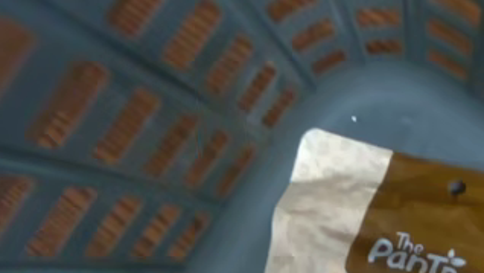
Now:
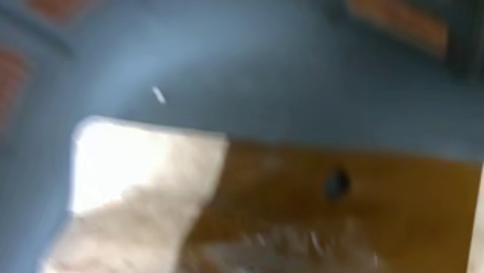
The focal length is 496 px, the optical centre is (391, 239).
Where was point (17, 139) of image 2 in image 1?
[277, 135]
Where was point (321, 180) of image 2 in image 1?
[445, 184]
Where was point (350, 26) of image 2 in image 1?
[480, 102]
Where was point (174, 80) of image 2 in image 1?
[365, 112]
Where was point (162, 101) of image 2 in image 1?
[355, 123]
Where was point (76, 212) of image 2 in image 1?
[297, 181]
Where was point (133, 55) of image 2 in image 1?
[345, 95]
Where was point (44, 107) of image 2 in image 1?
[294, 119]
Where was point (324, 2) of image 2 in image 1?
[470, 89]
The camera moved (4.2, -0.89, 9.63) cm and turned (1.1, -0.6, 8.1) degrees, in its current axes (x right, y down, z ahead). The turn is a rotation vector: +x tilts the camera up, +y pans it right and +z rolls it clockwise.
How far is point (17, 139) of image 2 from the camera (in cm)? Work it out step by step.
In image 1: (277, 135)
Lens distortion: too large to triangulate
Estimated depth: about 12.5 cm
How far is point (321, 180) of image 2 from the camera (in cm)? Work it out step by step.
In image 1: (445, 184)
Lens distortion: small
With the camera's turn undone = (445, 184) rotated by (-1.1, 0.6, -8.1) degrees = (443, 186)
Shift in x = 443 - 321 = 122 px
Pixels from centre = 443 - 391 = 52 px
Depth = (focal length * move right - pixels from centre * move ahead) / shift = (496 * 4.2 - 52 * 9.63) / 122 = (2083.2 - 500.76) / 122 = 1582.44 / 122 = 13.0 cm
